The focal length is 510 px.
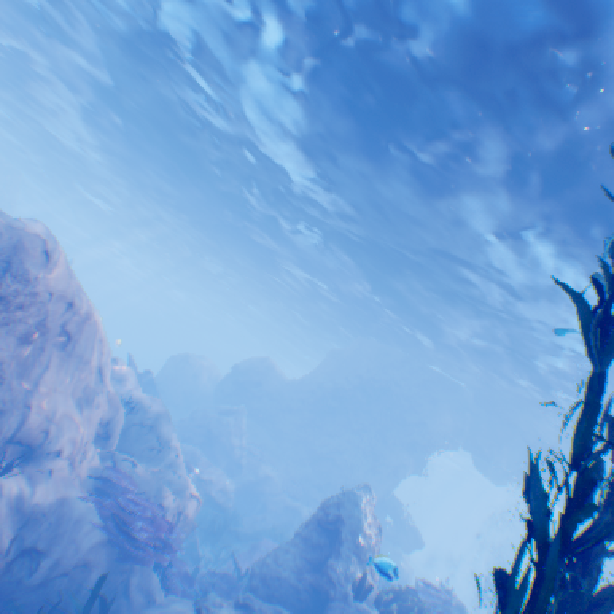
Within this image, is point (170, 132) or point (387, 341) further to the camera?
point (387, 341)

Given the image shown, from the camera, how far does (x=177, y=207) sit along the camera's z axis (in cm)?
3080

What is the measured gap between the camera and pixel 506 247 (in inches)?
595

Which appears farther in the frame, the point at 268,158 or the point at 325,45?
the point at 268,158

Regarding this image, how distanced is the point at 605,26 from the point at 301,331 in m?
35.8

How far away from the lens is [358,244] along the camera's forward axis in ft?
68.9

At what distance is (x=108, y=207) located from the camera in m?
41.0

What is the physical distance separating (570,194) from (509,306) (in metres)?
7.39

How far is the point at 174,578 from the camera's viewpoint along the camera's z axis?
12503 mm

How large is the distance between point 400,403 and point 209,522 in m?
12.9

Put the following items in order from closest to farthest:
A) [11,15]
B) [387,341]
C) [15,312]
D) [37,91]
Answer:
[15,312] → [11,15] → [37,91] → [387,341]

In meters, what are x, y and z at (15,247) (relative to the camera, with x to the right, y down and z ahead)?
(-5.28, -1.17, 9.81)

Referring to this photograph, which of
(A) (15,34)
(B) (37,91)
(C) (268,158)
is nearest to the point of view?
(C) (268,158)

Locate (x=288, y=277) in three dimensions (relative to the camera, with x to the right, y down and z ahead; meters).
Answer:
(-0.96, -1.95, 30.88)

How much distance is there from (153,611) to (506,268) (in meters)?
13.0

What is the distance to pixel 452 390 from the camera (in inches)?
1209

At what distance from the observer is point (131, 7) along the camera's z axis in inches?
592

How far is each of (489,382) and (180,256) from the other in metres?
26.5

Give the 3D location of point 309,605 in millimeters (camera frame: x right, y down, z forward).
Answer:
(141, 6623, 12259)

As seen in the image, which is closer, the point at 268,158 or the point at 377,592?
the point at 377,592

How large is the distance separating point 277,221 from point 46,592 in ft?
55.6

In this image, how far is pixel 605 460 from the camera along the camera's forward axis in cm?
2831

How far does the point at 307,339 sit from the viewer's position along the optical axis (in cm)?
4388
